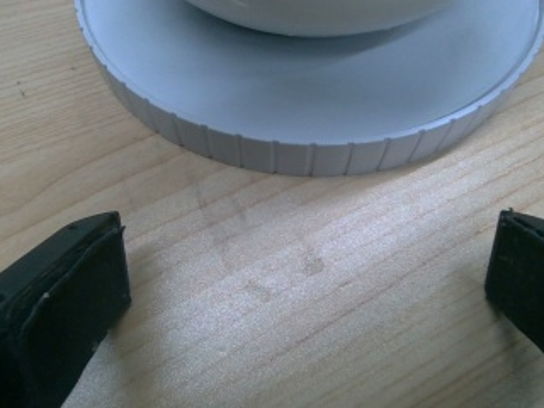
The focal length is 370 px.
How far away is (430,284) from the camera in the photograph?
109mm

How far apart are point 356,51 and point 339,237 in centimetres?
6.8

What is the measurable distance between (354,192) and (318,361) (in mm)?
53

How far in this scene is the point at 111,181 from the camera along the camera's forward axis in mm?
123

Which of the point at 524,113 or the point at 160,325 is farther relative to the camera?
the point at 524,113

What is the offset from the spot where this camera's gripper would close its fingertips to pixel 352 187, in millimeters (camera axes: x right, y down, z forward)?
(19, -13, 9)

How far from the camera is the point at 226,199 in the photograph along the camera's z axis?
12.0 cm

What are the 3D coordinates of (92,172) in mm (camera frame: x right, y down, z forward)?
(-61, -11, 124)

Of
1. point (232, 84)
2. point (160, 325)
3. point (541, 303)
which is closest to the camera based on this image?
point (541, 303)

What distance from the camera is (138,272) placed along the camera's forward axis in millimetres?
111

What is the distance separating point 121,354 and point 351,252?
72mm

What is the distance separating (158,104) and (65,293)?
0.07 meters

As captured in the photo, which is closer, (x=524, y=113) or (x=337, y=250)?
(x=337, y=250)

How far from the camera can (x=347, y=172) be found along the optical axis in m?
0.12

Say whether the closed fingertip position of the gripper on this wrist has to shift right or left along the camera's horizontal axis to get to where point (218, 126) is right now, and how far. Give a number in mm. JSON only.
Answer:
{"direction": "left", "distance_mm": 25}

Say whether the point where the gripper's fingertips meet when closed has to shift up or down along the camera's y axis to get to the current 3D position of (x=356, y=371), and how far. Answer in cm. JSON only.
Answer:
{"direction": "down", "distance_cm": 3.7}

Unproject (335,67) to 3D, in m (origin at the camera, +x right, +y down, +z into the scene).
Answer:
(0.022, -0.048, 0.130)

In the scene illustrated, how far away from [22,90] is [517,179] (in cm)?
18.4

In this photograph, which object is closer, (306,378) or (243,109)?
(306,378)

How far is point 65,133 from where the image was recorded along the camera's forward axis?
131mm

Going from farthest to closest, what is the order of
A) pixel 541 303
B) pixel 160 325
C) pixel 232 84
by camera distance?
pixel 232 84 > pixel 160 325 > pixel 541 303

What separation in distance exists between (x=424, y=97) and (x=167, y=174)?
91 millimetres

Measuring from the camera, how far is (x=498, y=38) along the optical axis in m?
0.14

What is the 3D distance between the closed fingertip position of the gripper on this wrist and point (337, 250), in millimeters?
14

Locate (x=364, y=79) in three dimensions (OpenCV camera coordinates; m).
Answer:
(0.032, -0.044, 0.129)

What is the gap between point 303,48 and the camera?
0.439 ft

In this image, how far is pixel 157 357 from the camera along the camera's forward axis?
99 millimetres
